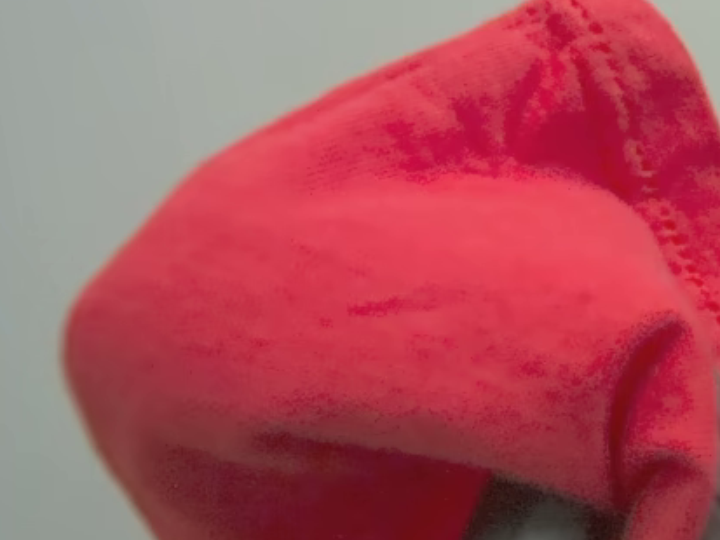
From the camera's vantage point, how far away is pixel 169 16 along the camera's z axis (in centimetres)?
51.2

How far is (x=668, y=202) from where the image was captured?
10.1cm

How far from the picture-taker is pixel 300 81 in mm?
542

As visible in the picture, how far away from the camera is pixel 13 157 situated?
0.512 meters

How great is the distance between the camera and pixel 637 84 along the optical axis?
101mm

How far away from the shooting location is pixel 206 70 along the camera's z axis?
527 mm
